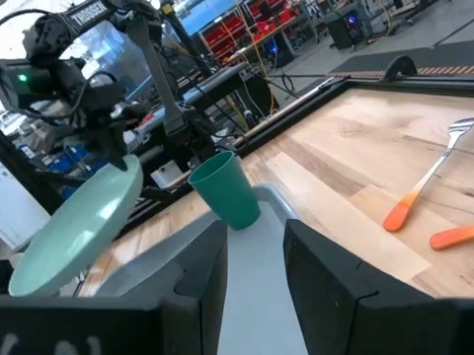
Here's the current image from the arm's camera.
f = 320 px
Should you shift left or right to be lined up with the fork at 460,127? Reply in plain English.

The fork at 460,127 lies to the gripper's right.

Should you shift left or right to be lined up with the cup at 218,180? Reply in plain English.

The cup at 218,180 lies to the gripper's left.

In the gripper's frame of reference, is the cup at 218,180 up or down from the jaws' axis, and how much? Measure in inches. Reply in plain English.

The up/down offset of the cup at 218,180 from the tool axis, in the tool frame, is 4.1 inches down.

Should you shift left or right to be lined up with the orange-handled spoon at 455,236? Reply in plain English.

The orange-handled spoon at 455,236 lies to the gripper's right.

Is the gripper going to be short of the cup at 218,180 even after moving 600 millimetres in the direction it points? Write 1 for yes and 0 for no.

0

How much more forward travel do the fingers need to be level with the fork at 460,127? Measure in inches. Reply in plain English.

The along-axis distance from the fingertips to the fork at 460,127 works out to 11.9 inches.

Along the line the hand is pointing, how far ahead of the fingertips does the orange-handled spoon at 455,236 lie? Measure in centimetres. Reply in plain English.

The orange-handled spoon at 455,236 lies ahead of the gripper tips, along the gripper axis, by 14.3 centimetres.

